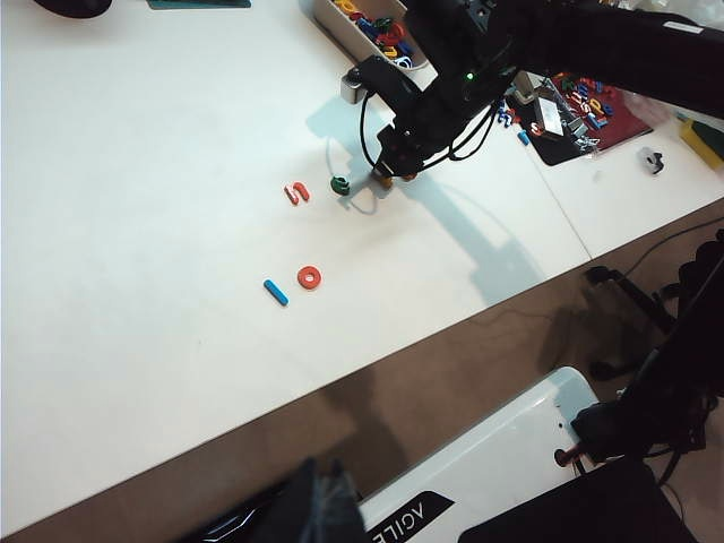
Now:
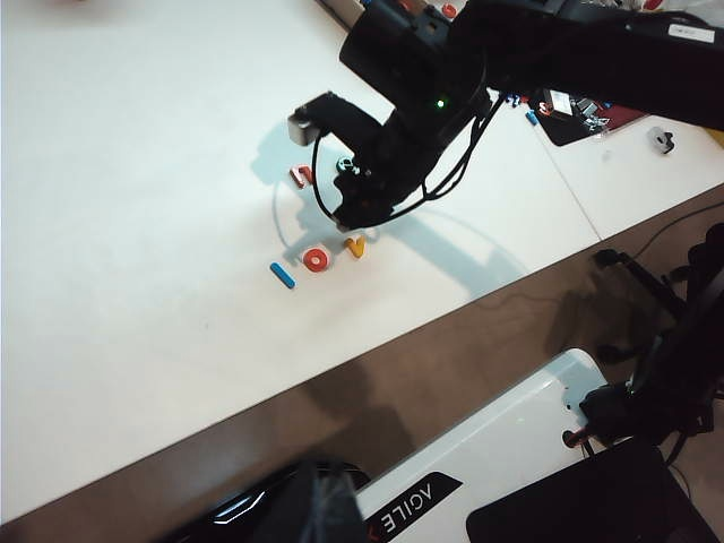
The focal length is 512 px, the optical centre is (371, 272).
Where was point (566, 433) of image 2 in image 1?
[557, 452]
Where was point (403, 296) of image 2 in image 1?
[396, 314]
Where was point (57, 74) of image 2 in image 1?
[55, 92]
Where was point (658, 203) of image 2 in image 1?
[648, 222]
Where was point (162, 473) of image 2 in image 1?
[152, 491]
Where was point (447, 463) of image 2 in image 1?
[439, 481]
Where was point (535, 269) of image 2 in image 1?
[527, 287]
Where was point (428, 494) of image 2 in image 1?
[419, 514]
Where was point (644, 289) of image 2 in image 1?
[635, 306]
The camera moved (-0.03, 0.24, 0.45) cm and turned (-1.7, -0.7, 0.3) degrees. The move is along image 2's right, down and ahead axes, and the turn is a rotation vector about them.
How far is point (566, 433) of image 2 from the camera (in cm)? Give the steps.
Match in image 1: (557, 452)
Lens distortion: small
Corrected for the turn = (557, 452) rotated by (1.7, 0.7, -0.3) degrees = (563, 435)
Shift in x = 563 - 566 = -3 px, too small to triangulate
Depth by eye: about 60.6 cm
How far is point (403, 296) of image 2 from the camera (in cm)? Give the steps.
Match in image 1: (396, 314)
Lens distortion: small
Corrected for the turn = (396, 314) rotated by (1.7, 0.7, -0.3) degrees = (402, 299)
Shift in y = 299 - 296 = 3 px, too small to triangulate
Depth by eye: about 57.7 cm
